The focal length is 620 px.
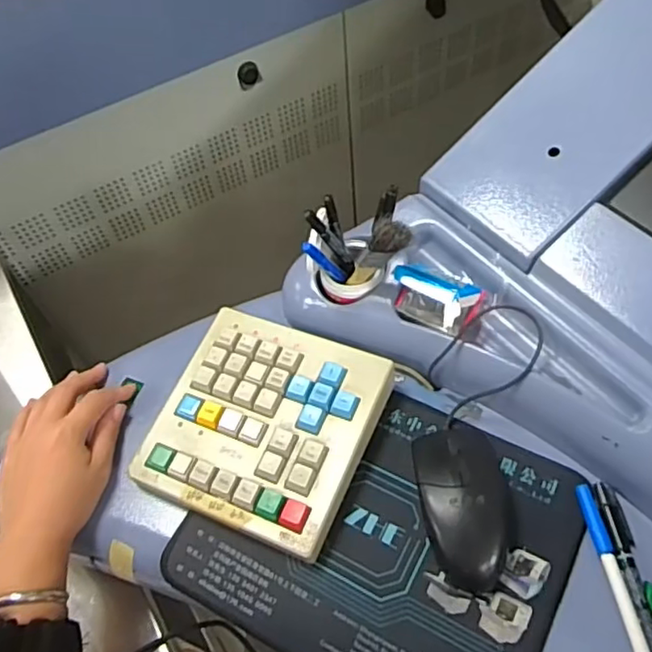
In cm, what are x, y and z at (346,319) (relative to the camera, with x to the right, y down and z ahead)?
(1.7, -0.6, 52.5)

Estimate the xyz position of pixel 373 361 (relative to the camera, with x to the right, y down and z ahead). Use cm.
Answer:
(3.7, 2.7, 48.9)

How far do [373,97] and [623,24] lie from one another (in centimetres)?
57.6

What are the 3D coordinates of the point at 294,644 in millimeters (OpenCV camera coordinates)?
(-21, 216, 424)

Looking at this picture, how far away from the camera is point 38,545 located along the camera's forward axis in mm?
442

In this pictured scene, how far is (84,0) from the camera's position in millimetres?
667

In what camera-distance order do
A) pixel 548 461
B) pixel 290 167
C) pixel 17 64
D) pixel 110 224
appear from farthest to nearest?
pixel 290 167, pixel 110 224, pixel 17 64, pixel 548 461

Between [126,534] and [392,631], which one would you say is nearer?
[392,631]

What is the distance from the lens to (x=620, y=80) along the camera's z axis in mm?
498

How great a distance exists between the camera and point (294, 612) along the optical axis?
429 millimetres

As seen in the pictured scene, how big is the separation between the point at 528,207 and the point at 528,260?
0.046 meters

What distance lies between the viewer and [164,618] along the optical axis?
54.8cm

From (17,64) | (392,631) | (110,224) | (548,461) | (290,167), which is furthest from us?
(290,167)

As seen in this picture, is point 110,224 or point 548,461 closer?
point 548,461

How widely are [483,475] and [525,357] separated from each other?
0.098 metres

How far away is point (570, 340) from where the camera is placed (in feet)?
1.469

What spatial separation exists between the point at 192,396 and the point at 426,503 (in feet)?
0.655

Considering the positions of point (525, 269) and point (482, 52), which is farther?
point (482, 52)

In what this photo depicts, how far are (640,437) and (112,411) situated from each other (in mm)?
397

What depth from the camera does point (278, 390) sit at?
48.7 centimetres

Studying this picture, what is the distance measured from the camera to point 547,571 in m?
0.423

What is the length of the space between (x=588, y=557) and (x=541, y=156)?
1.000 feet

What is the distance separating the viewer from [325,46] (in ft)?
3.058
